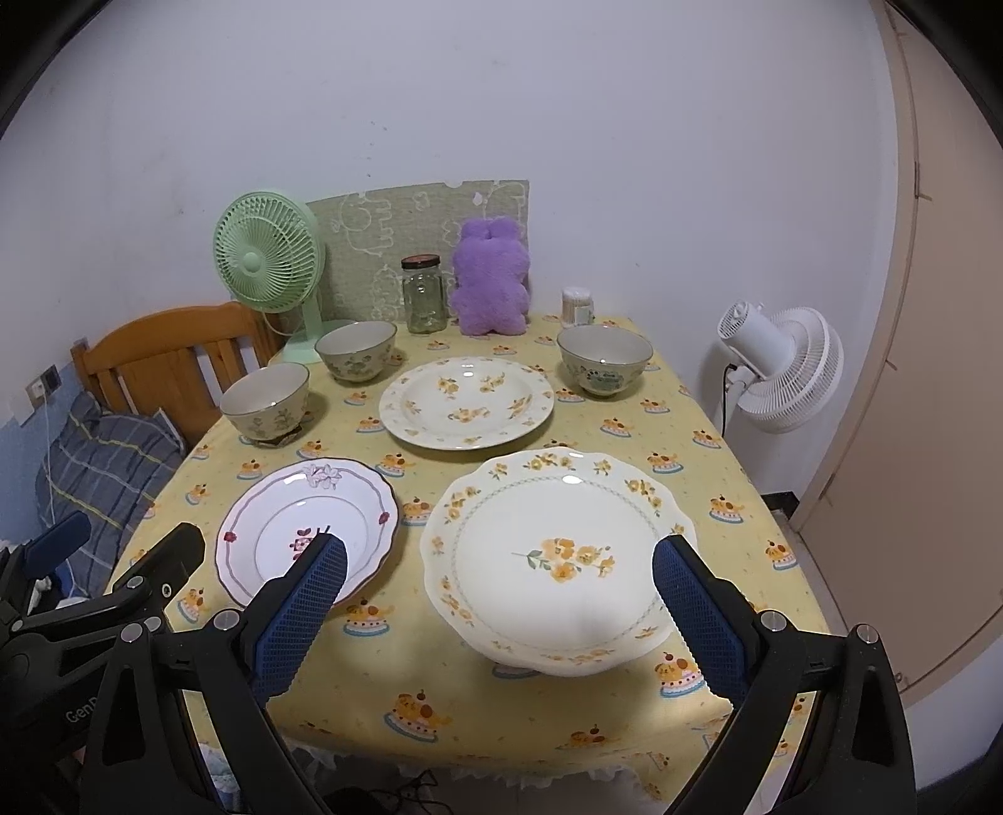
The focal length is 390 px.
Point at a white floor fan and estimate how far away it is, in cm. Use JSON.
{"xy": [784, 370], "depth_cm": 60.2}
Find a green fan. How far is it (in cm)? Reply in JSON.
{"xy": [270, 264], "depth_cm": 47.6}
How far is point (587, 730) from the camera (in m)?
0.187
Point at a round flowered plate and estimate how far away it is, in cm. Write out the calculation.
Pixel: (467, 402)
Edges: (378, 407), (554, 401)
Span in the image = √((554 - 378)² + (407 - 401)²) = 176 px
Real span ≈ 20.3 cm
Depth = focal length · real span / span in the image = 390 · 20.3 / 176 = 45.0 cm
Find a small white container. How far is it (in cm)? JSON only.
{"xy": [577, 304], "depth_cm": 66.4}
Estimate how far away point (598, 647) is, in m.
0.220
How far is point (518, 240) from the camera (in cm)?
64.8
